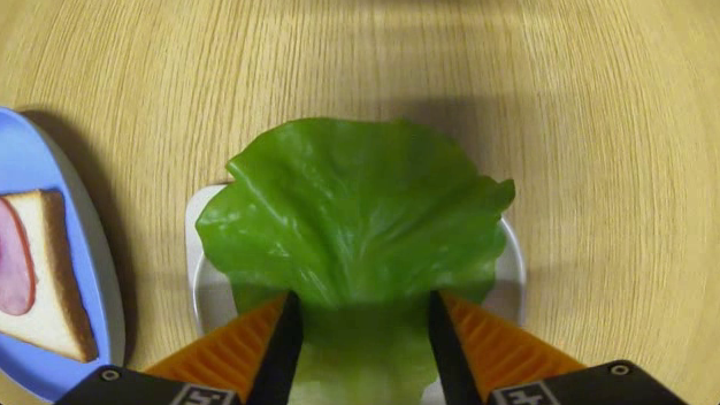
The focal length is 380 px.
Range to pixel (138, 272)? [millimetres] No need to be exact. 170
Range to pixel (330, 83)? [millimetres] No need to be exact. 169
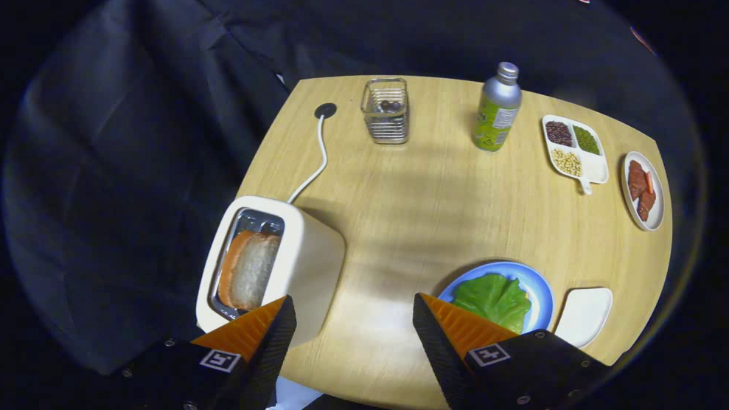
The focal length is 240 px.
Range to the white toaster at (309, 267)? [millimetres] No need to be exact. 264
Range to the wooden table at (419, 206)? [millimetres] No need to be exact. 393
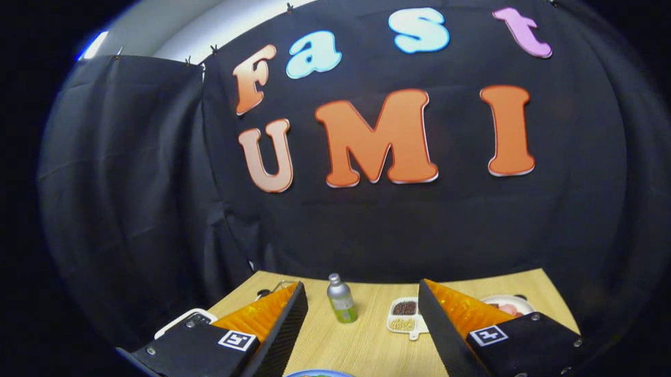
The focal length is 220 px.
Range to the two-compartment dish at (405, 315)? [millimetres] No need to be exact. 489
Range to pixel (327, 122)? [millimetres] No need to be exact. 696
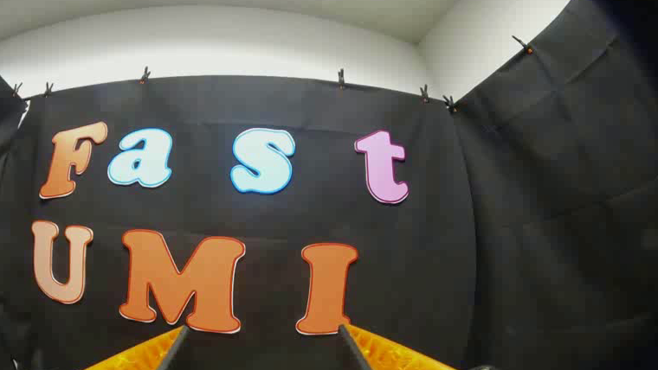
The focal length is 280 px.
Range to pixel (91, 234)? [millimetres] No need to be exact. 612
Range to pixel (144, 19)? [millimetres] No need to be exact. 1485
